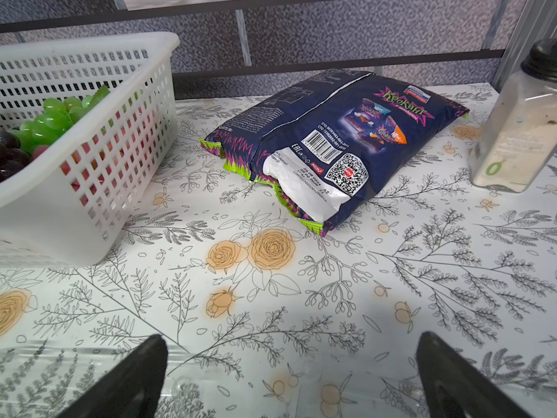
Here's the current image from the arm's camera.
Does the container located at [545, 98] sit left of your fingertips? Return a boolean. False
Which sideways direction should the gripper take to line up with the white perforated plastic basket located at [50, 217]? Left.
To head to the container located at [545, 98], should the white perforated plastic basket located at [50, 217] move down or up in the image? Up.
